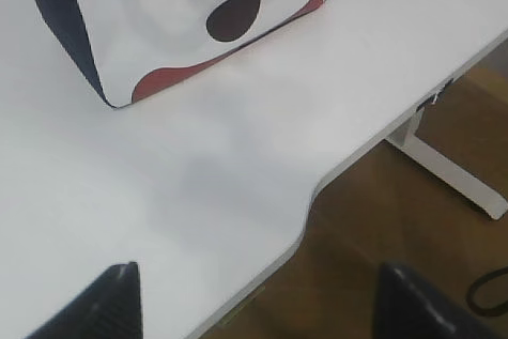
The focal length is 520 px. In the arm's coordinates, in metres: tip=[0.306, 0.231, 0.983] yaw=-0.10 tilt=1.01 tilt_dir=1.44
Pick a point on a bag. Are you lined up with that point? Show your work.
Bag: pixel (173, 19)
Going straight down, the gripper lands: below the picture
Offset right in the picture ≈ -0.055 m
Offset up in the picture ≈ 0.264 m
Picture right, in the arm's axes = (cos(yaw), sin(yaw)) = (cos(-0.10), sin(-0.10)) = (0.995, -0.100)
Picture up, in the arm's axes = (-sin(yaw), cos(yaw)) = (0.100, 0.995)
Move = offset right × picture right + offset up × picture up = -0.055 × (0.995, -0.100) + 0.264 × (0.100, 0.995) = (-0.028, 0.268) m
New position = tip + move = (0.306, 0.231) + (-0.028, 0.268) = (0.278, 0.499) m
Distance to move = √((-0.028)² + 0.268²) = 0.269 m
Lined up (within 0.02 m)? 0.269 ≥ 0.02, so no
